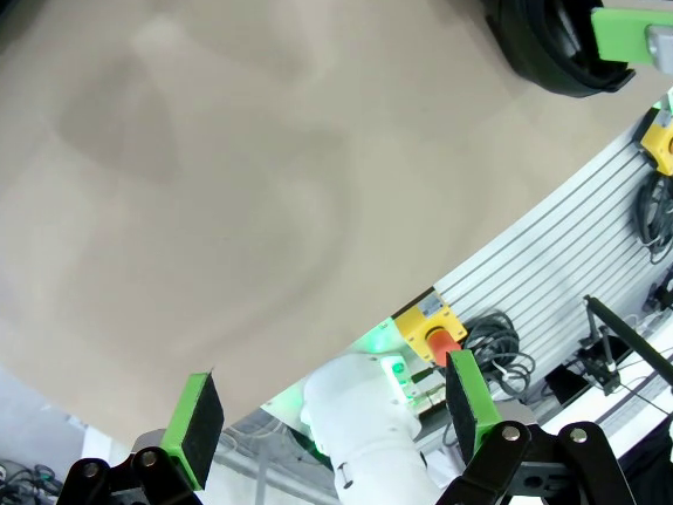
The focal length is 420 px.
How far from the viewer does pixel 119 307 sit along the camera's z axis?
33.1 cm

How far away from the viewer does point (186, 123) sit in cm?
27.4

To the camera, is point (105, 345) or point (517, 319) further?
point (517, 319)

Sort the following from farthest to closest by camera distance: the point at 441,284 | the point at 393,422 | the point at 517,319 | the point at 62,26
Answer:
the point at 517,319
the point at 441,284
the point at 393,422
the point at 62,26

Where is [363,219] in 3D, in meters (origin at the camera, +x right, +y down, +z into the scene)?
(0.022, -0.027, 0.348)

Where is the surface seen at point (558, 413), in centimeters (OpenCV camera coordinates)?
(54.5, 39.0, 89.1)

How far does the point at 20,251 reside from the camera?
11.06 inches

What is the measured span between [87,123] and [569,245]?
663 millimetres

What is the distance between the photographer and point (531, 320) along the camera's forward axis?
0.684 meters

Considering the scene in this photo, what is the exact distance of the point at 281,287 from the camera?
1.184ft

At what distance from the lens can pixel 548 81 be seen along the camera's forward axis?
0.832 ft

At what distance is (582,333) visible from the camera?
75.5 centimetres

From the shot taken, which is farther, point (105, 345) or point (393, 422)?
point (393, 422)

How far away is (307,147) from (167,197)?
11.0 cm

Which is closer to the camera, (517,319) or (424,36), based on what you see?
(424,36)

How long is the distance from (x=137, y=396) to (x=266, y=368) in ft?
0.457

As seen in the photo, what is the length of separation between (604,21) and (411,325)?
0.461 metres

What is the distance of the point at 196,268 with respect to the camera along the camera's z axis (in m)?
0.332

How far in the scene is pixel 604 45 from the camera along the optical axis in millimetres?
135

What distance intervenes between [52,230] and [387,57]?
288 millimetres

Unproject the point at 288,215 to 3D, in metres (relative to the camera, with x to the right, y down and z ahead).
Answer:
(-0.037, -0.029, 0.329)

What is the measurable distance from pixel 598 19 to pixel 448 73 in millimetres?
179

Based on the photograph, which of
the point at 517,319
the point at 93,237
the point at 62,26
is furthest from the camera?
the point at 517,319
